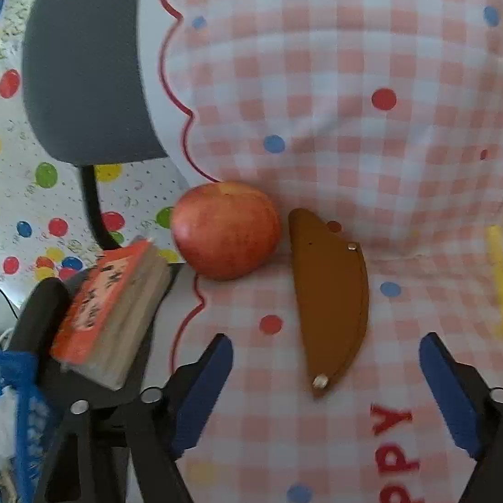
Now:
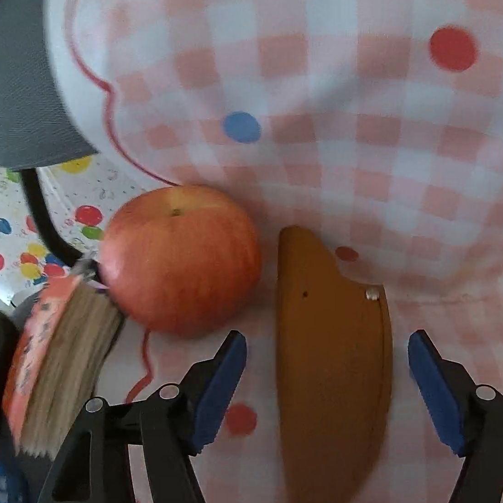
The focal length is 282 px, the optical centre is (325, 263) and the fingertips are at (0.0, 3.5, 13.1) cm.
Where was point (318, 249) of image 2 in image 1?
[316, 223]
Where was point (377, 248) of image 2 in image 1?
[353, 220]
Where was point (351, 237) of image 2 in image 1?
[337, 213]
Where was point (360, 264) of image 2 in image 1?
[344, 233]
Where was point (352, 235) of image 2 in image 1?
[337, 212]
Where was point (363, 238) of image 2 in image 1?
[344, 213]
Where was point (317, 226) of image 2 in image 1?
[314, 207]
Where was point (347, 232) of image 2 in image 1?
[334, 210]
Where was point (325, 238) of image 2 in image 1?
[320, 215]
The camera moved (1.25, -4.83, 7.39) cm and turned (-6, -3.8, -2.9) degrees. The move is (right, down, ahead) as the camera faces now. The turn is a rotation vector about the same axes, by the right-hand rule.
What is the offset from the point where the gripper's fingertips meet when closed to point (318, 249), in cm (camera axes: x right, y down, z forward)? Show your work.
Same point in image 1: (316, 223)
Lens distortion: small
With the camera's turn undone = (316, 223) rotated by (6, 3.8, 2.9) degrees = (338, 192)
Disparity in y = 192 - 249 = -57 px
Pixels from centre = 192 - 263 = -71 px
Depth = (focal length * move down - pixels from centre * move ahead) / disparity = (282 * (-4.83) - (-71) * 7.39) / (-57) = (-1362.06 - (-524.69)) / (-57) = -837.37 / (-57) = 14.7 cm
Right of the camera = (x - centre x) * depth / focal length = (318 - 325) * 14.7 / 282 = -0.4 cm
Down from the camera = (y - centre y) * depth / focal length = (249 - 263) * 14.7 / 282 = -0.7 cm
From the fingertips = (right, down, depth) - fingertips = (-0.4, -0.7, 14.7) - (0.0, 3.5, 13.1) = (-0.4, -4.2, 1.6) cm
Is that point where the fingertips would close? no
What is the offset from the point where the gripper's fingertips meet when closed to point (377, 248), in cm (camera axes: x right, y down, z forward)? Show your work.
Same point in image 1: (353, 220)
Lens distortion: small
With the camera's turn undone = (353, 220) rotated by (6, 3.8, 2.9) degrees = (376, 191)
Disparity in y = 191 - 248 = -57 px
Pixels from centre = 191 - 263 = -72 px
Depth = (focal length * move down - pixels from centre * move ahead) / disparity = (282 * (-4.83) - (-72) * 7.39) / (-57) = (-1362.06 - (-532.08)) / (-57) = -829.98 / (-57) = 14.6 cm
Right of the camera = (x - centre x) * depth / focal length = (377 - 325) * 14.6 / 282 = 2.7 cm
Down from the camera = (y - centre y) * depth / focal length = (248 - 263) * 14.6 / 282 = -0.8 cm
From the fingertips = (right, down, depth) - fingertips = (2.7, -0.8, 14.6) - (0.0, 3.5, 13.1) = (2.7, -4.3, 1.5) cm
Is that point where the fingertips would close? no
